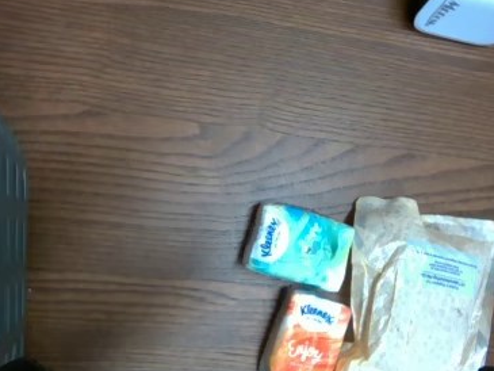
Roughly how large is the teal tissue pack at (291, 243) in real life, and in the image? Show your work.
True span ≈ 7.5 cm
Endpoints: (251, 233), (347, 258)
Span in the image = √((347 - 251)² + (258 - 233)²) = 99 px
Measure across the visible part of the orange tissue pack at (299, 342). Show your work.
True span ≈ 5.4 cm
Endpoints: (271, 334), (337, 354)
Span in the image = √((337 - 271)² + (354 - 334)²) = 69 px
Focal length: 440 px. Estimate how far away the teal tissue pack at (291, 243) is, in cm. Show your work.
Depth = focal length × true span / span in the image = 440 × 7.5 / 99 = 33.3 cm
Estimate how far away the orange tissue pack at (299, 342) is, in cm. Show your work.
Depth = focal length × true span / span in the image = 440 × 5.4 / 69 = 34.4 cm
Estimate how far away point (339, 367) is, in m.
0.34
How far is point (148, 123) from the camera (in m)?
0.33
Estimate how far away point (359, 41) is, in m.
0.37
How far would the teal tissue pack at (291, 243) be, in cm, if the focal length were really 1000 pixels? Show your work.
Depth = focal length × true span / span in the image = 1000 × 7.5 / 99 = 75.8 cm
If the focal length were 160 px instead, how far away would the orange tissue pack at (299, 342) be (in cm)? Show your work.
Depth = focal length × true span / span in the image = 160 × 5.4 / 69 = 12.5 cm
